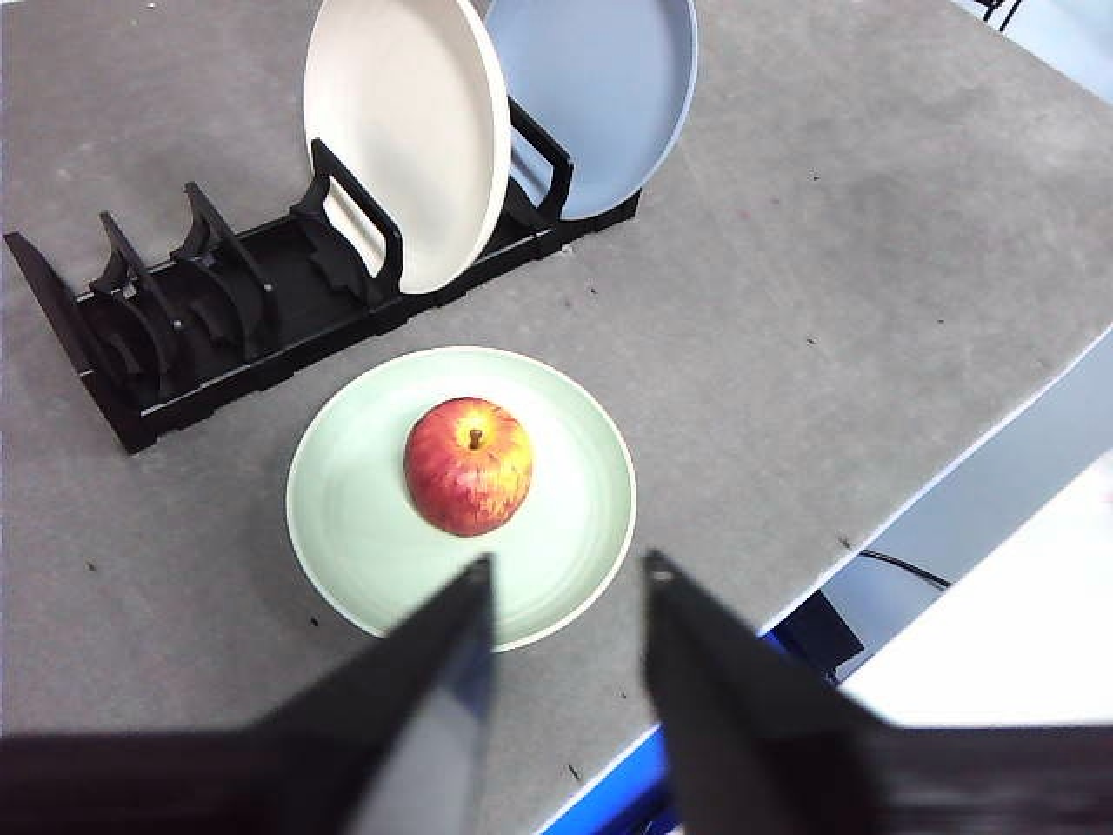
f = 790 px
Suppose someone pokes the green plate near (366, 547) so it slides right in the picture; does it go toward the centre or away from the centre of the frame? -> Toward the centre.
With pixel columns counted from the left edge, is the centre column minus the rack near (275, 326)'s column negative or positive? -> Positive.
